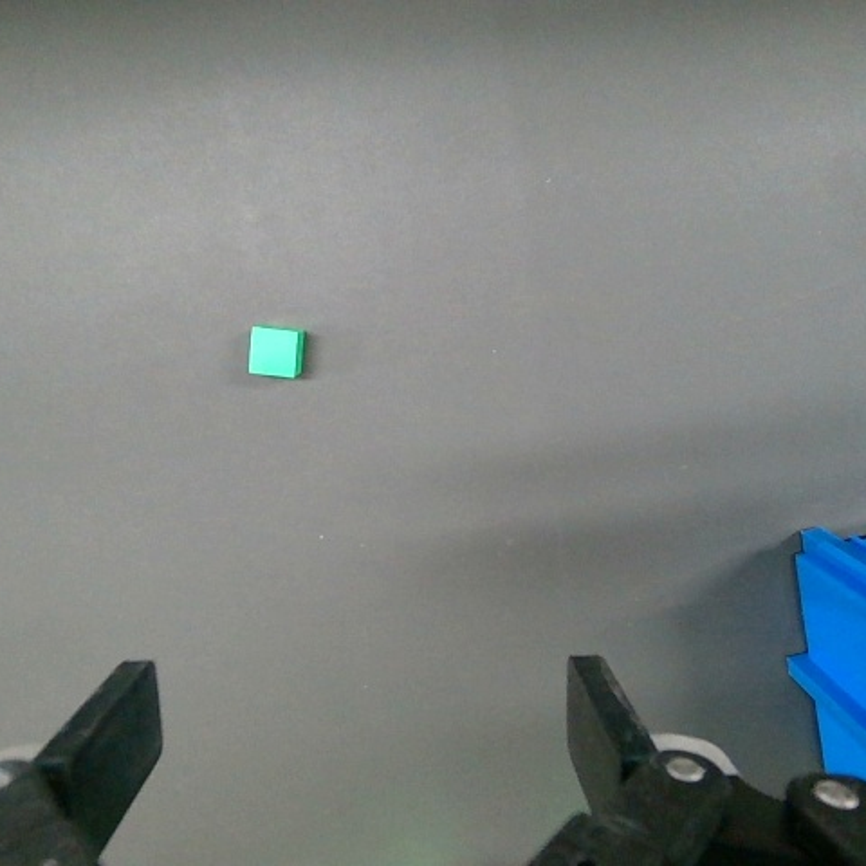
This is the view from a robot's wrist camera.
The side offset from the fingertips to the green cube seen at (275, 352) works out to 9.3 centimetres to the left.
The approach depth from the fingertips to the green cube seen at (275, 352) is about 38.0 centimetres.
